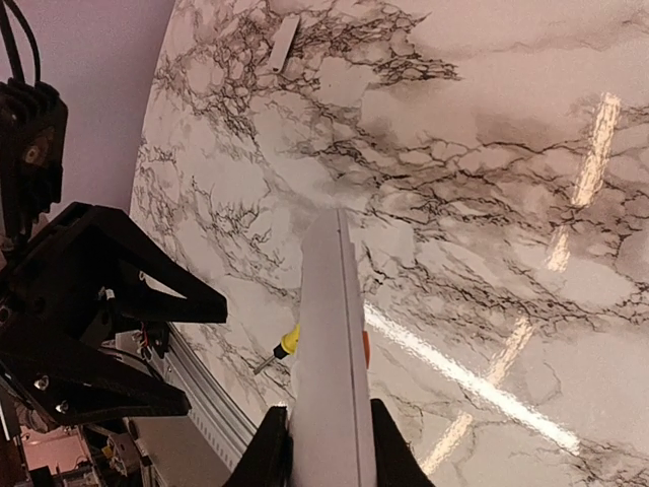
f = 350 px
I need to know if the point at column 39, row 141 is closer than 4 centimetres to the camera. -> No.
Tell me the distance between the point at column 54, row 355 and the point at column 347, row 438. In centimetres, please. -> 10.7 centimetres.
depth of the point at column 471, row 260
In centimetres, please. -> 19.8 centimetres.
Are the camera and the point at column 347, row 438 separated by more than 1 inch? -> Yes.
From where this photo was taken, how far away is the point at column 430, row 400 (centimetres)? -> 21.7 centimetres.
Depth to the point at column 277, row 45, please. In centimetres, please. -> 30.6 centimetres.
